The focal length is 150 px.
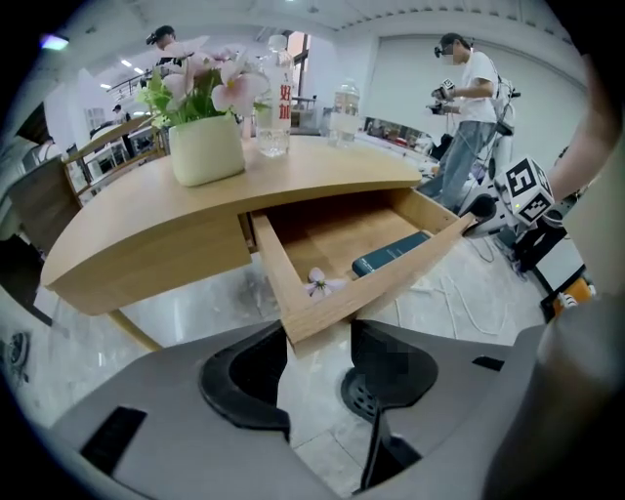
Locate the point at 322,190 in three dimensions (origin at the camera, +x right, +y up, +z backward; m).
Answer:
(0.007, 0.071, -0.166)

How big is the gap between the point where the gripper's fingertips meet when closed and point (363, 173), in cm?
22.0

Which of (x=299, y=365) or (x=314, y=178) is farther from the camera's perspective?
(x=299, y=365)

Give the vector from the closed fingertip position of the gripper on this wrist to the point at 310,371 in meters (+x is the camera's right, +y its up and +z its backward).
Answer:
(-0.028, -0.305, -0.262)

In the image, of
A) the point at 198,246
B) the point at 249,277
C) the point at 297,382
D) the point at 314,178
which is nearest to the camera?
the point at 198,246

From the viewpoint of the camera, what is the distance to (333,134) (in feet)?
1.20

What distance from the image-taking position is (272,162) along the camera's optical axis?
0.22 m

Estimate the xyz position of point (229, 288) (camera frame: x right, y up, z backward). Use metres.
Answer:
(-0.337, -0.145, -0.521)

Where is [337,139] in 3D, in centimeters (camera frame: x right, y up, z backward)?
(6.0, 32.6, -36.9)

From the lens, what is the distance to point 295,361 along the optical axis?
0.39 metres

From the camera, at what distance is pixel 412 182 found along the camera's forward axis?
0.802 feet

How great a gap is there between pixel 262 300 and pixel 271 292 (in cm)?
4.6

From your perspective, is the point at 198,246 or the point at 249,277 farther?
the point at 249,277

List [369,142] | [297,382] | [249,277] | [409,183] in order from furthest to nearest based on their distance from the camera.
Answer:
[369,142] → [249,277] → [297,382] → [409,183]

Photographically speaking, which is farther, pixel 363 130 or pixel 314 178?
pixel 363 130

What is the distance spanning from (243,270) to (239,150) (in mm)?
516

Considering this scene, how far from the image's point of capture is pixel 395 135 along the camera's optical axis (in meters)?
2.07

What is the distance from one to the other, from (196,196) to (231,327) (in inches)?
18.20

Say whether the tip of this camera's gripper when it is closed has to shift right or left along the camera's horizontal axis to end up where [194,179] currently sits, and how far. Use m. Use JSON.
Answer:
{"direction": "left", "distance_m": 0.155}

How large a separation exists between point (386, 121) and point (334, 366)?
340.9 centimetres

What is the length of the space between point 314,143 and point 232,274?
0.57m

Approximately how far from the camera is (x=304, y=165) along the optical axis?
0.21 m

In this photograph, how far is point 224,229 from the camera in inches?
5.52

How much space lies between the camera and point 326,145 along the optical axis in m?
0.39

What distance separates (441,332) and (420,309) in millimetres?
141

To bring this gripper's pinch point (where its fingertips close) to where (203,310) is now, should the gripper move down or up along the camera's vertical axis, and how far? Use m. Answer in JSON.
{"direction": "down", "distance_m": 0.162}

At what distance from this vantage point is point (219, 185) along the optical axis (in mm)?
150
